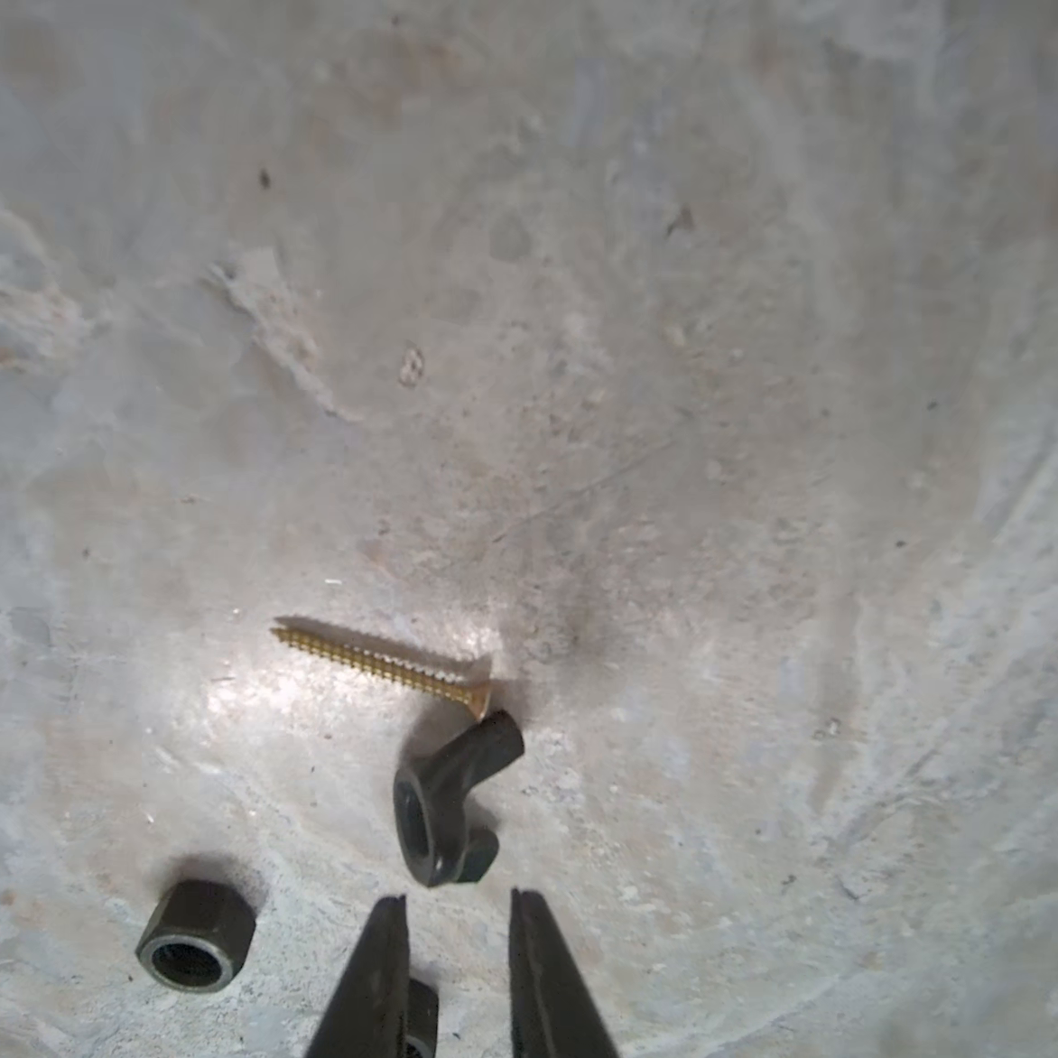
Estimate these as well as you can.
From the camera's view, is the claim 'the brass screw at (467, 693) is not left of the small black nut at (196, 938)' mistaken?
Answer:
no
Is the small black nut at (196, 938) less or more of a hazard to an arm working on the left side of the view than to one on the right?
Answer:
more
